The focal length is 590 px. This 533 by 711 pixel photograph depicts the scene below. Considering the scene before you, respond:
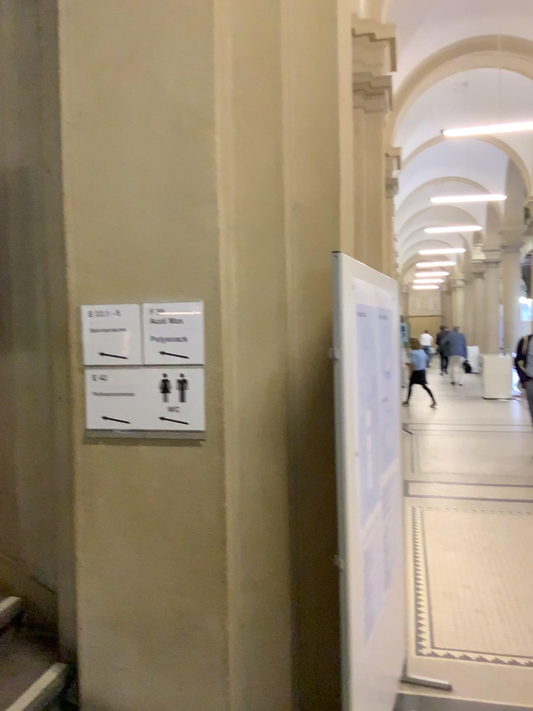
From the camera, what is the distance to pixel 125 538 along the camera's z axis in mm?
2014

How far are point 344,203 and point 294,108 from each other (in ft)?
1.26

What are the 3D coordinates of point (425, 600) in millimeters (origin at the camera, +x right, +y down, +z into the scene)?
(993, 1556, 3730)

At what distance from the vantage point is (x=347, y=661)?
1.76 m

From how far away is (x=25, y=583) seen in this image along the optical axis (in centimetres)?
250

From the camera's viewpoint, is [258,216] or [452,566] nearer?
[258,216]

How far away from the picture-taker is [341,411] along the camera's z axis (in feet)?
5.59

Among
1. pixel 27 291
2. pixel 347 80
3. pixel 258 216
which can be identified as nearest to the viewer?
pixel 258 216

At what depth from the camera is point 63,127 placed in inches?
78.9

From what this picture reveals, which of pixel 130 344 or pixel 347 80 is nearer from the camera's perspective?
pixel 130 344

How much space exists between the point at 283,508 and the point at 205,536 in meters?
0.31

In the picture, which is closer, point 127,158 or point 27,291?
point 127,158

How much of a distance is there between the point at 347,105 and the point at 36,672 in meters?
2.40

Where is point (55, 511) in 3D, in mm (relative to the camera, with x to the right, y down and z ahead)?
(-866, 643, 2410)

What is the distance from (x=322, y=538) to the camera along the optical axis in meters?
2.21

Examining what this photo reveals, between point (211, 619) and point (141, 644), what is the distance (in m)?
0.27

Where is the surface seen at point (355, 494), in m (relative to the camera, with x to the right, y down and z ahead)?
(0.26, 0.42, 1.76)

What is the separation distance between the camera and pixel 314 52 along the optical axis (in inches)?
84.4

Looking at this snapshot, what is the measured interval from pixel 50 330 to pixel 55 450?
48 cm

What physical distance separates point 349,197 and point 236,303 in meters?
0.67

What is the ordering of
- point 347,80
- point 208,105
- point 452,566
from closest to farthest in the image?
point 208,105 < point 347,80 < point 452,566

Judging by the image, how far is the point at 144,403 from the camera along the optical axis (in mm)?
1969

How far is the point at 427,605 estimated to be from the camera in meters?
3.63
